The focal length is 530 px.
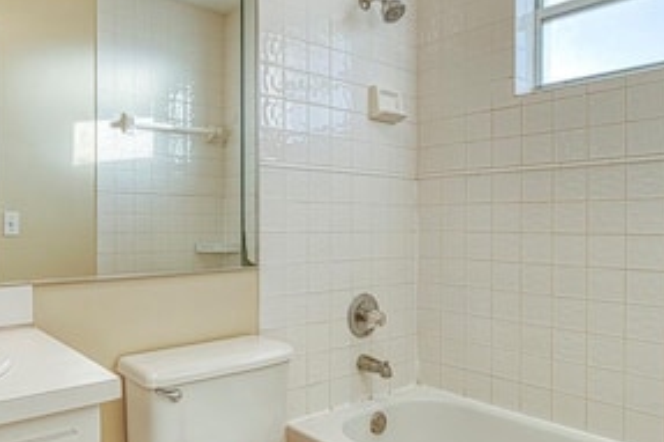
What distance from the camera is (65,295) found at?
1.34 m

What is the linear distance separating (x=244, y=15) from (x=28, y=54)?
0.72 meters

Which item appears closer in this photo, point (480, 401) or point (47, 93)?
point (47, 93)

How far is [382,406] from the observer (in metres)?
2.07

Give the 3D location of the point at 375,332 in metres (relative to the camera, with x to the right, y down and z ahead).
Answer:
(0.15, 0.45, 2.15)

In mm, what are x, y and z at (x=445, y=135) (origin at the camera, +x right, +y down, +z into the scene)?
(438, -349, 2275)

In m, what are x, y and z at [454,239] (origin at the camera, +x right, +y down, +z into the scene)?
(0.47, 0.08, 2.24)

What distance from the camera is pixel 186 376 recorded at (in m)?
1.35

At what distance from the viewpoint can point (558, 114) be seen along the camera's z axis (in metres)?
1.97

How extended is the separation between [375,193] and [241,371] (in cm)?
98

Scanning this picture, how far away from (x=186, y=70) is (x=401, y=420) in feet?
4.99

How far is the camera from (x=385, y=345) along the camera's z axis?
2.20 m

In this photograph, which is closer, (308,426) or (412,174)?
(308,426)

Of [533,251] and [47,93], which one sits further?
[533,251]

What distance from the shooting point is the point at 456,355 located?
2.23m

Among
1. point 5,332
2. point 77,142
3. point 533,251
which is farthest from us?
point 533,251

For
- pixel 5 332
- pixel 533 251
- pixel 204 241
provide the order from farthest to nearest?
1. pixel 533 251
2. pixel 204 241
3. pixel 5 332

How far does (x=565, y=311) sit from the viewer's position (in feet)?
6.40

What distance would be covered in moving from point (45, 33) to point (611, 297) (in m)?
1.92

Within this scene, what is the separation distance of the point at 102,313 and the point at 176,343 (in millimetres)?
260

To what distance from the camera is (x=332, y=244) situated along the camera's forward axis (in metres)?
2.00

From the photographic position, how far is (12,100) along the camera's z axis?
130cm

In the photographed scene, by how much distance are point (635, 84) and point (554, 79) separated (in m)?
0.35
